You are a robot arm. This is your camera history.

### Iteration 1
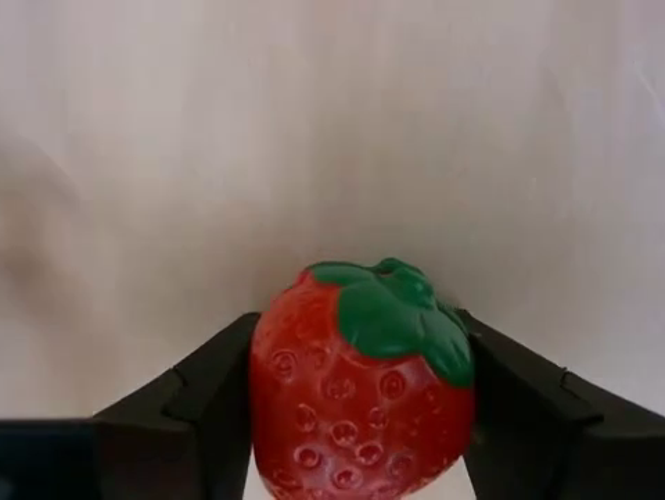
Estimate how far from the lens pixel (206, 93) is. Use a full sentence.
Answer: Pixel (206, 93) has a depth from the camera of 3.6 inches.

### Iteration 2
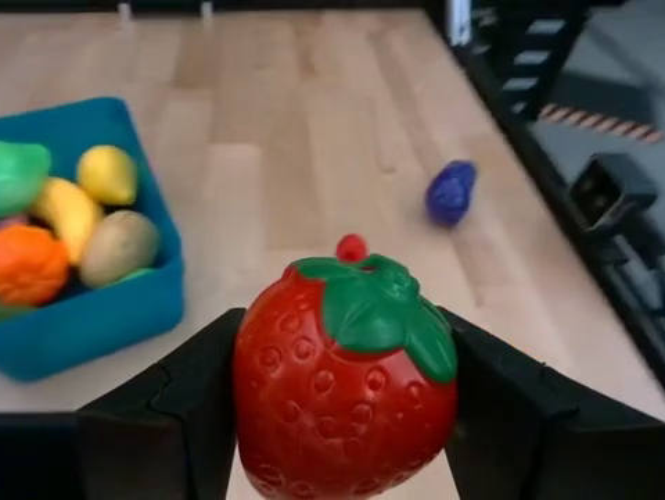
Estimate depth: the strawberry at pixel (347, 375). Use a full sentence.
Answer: Seen from the camera, the strawberry at pixel (347, 375) lies at a depth of 2.8 inches.
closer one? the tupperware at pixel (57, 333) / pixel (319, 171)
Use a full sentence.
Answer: The nearer to the camera, of the tupperware at pixel (57, 333) and pixel (319, 171), is the tupperware at pixel (57, 333).
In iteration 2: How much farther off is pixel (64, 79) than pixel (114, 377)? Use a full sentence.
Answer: Pixel (64, 79) is more remote from the camera than pixel (114, 377) by 8.4 inches.

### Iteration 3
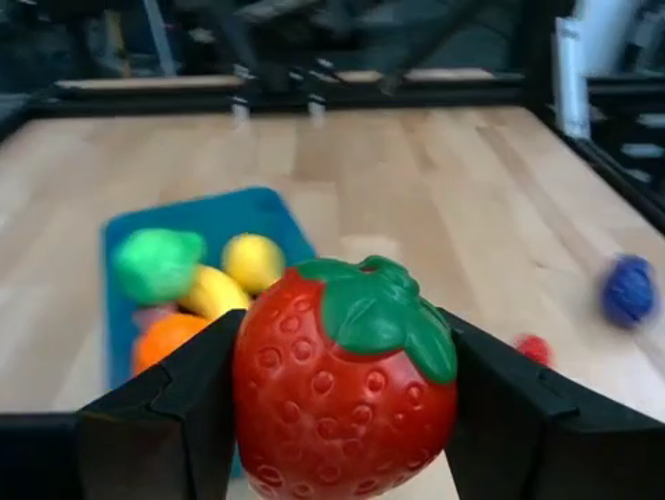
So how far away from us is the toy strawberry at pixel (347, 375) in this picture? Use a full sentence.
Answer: From the lens, the toy strawberry at pixel (347, 375) is about 2.8 inches away.

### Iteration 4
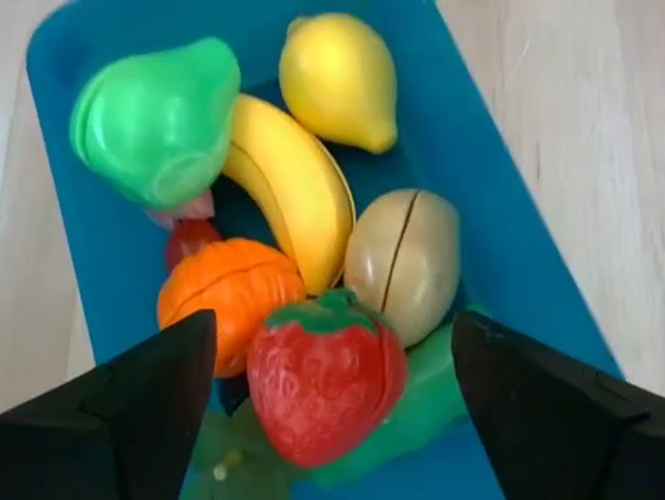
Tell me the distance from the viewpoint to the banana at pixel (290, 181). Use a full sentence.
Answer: In camera coordinates, the banana at pixel (290, 181) has a depth of 6.2 inches.
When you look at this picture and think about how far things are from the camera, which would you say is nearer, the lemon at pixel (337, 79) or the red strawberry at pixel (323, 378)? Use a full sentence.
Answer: The lemon at pixel (337, 79) and the red strawberry at pixel (323, 378) differ in depth, and the closer of them is the red strawberry.
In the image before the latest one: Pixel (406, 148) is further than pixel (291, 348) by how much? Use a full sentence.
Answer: Relative to pixel (291, 348), pixel (406, 148) is further back by 18.5 inches.
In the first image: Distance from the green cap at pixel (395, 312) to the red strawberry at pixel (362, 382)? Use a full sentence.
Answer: distance from the red strawberry at pixel (362, 382) to the green cap at pixel (395, 312) is roughly 0.5 inches
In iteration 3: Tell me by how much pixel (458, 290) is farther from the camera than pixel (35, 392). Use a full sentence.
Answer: Depth-wise, pixel (458, 290) exceeds pixel (35, 392) by 3.2 inches.
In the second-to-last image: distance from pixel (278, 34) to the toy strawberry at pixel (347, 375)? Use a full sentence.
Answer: A string stretched from pixel (278, 34) to the toy strawberry at pixel (347, 375) would measure 23.9 inches.
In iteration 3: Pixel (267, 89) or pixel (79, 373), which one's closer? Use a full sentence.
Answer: Between pixel (79, 373) and pixel (267, 89), the one that comes first in depth is pixel (79, 373).
